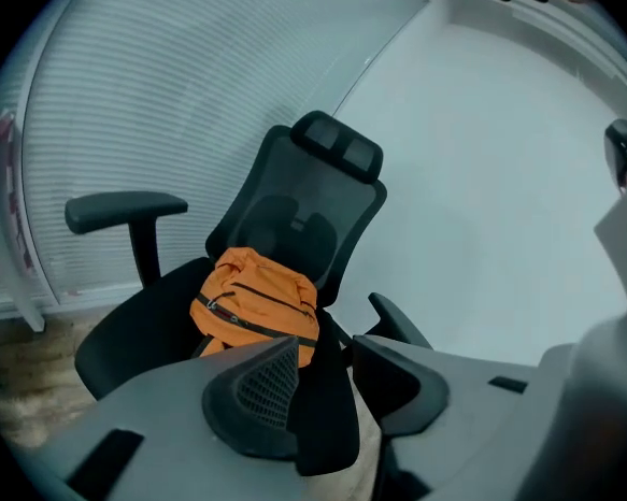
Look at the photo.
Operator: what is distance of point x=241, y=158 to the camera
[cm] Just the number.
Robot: 58.7
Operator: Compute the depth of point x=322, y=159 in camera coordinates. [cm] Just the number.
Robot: 57.8
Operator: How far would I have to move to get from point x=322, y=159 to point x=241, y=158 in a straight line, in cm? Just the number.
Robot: 32.5
